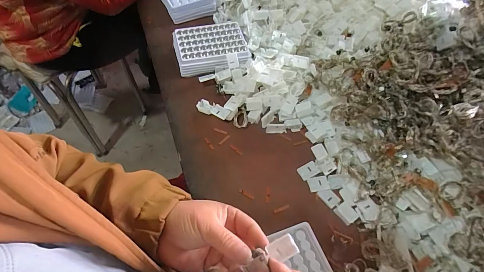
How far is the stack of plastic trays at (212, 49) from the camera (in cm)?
52.6
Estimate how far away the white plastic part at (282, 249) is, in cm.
26.6
